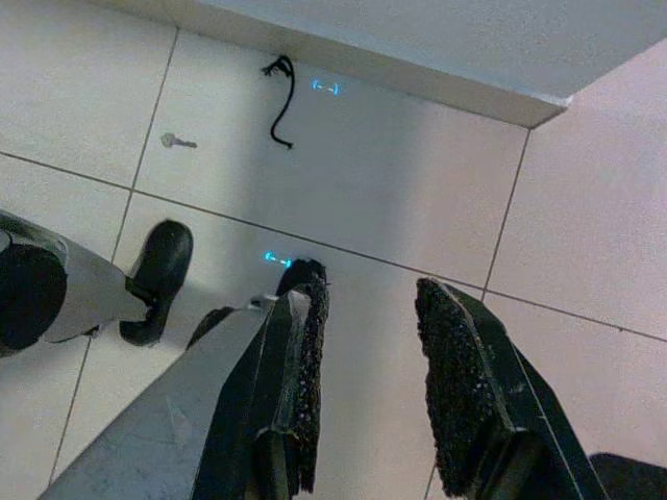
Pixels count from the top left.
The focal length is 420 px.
farther one between the spot at [305, 338] and the spot at [230, 199]	spot at [230, 199]
the small key seen at [177, 141] depth from viewpoint (centimeters)	66
which nearer the spot at [497, 355] or the spot at [229, 145]	spot at [497, 355]
distance camera to the spot at [375, 433] (centimeters)	66
